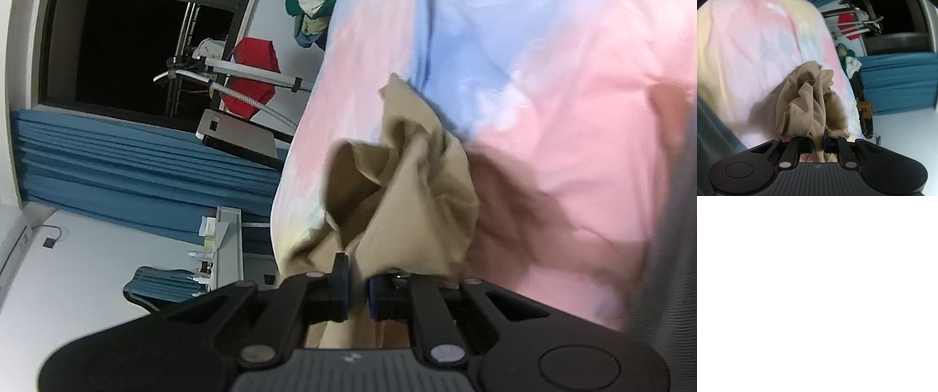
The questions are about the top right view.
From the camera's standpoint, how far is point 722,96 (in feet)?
0.45

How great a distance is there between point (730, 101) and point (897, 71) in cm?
213.3

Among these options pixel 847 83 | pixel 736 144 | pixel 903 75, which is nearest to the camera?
pixel 736 144

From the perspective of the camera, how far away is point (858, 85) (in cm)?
152.1

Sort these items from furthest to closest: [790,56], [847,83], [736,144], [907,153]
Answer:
[907,153]
[847,83]
[790,56]
[736,144]

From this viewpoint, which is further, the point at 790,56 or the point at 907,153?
the point at 907,153

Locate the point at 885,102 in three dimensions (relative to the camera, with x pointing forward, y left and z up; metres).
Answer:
(1.998, -1.367, 0.058)

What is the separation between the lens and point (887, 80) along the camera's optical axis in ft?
5.64

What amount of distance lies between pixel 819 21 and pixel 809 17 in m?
0.11

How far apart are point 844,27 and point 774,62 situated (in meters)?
1.30

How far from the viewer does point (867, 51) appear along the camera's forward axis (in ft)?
5.34

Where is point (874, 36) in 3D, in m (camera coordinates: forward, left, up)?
(1.471, -0.963, 1.165)

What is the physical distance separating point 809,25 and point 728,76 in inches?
16.59

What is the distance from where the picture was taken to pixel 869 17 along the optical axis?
61.13 inches

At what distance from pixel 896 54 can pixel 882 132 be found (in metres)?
1.44

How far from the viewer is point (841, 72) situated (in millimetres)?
754

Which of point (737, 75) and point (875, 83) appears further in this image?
point (875, 83)

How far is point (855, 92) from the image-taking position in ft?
5.12

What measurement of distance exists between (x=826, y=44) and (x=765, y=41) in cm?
42.9

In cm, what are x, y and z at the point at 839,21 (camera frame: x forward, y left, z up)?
(110.5, -26.8, 105.4)

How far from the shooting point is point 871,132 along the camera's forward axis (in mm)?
1852

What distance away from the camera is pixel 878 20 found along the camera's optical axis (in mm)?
840

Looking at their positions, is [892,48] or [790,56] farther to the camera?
[892,48]
